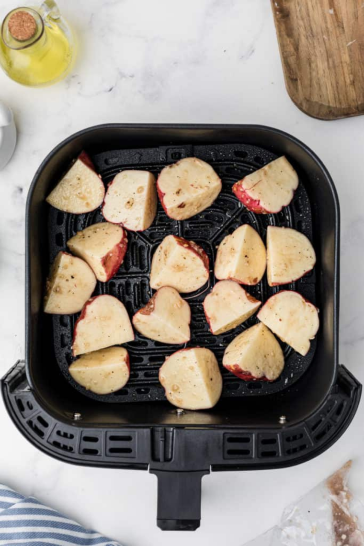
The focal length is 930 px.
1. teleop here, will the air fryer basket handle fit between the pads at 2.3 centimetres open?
Nope
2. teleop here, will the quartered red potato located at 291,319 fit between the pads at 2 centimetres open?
Nope
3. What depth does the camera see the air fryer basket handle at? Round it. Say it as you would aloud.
Sixty-six centimetres
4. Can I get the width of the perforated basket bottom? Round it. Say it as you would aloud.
Twenty-one centimetres
